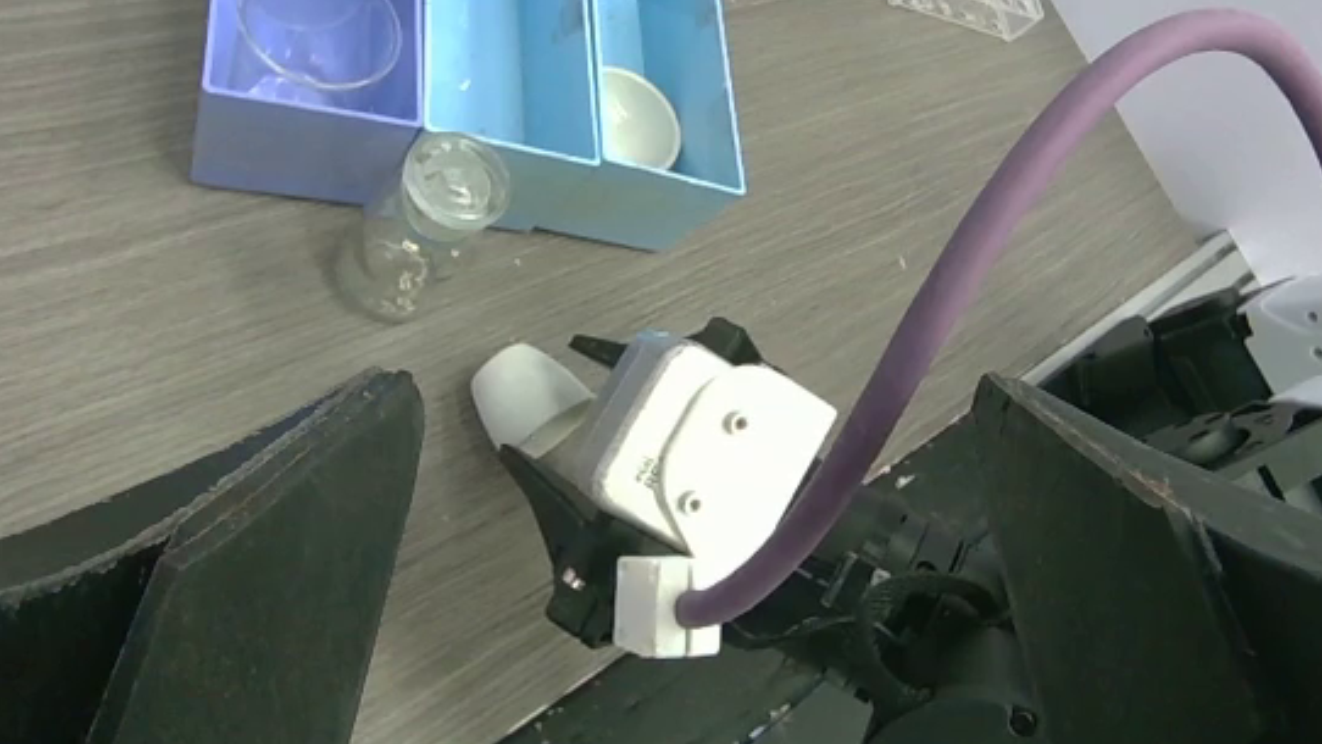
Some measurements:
Planning a pinch grasp: is the small bottle seen at <447, 196> narrower than the 2 centimeters finger gap? Reply YES or NO.
NO
The small bottle seen at <447, 196> — depth?
It's about 33.3 centimeters away.
What's the spatial distance between the small white dish seen at <642, 132> and the blue box seen at <337, 147>?
Best guess: 15.8 centimeters.
